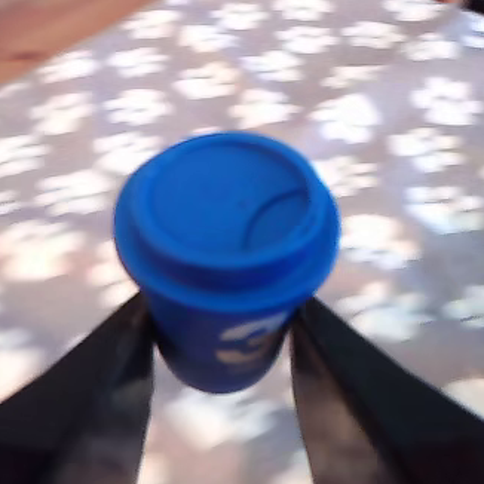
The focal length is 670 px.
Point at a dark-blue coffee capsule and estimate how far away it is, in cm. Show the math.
Pixel: (224, 251)
Edge pixels: (144, 296), (337, 209)
Apparent span = √((337 - 144)² + (296 - 209)²) = 212 px
Real span ≈ 3.2 cm
Distance from the camera = focal length × real span / apparent span = 670 × 3.2 / 212 = 10.1 cm
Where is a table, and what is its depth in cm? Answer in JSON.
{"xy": [456, 125], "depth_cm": 35.7}
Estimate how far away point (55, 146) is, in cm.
36.9
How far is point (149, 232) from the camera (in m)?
0.10
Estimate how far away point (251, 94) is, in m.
0.39
